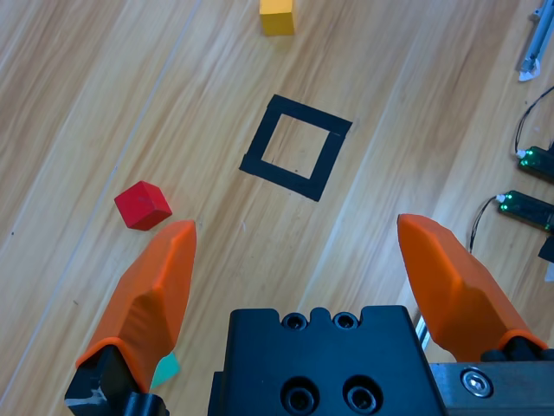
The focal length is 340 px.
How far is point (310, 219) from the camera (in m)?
0.387
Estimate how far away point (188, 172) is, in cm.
42.0
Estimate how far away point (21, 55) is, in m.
0.491
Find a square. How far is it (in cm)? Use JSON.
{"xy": [312, 186], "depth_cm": 39.2}
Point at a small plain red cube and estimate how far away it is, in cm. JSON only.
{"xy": [143, 207], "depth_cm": 37.8}
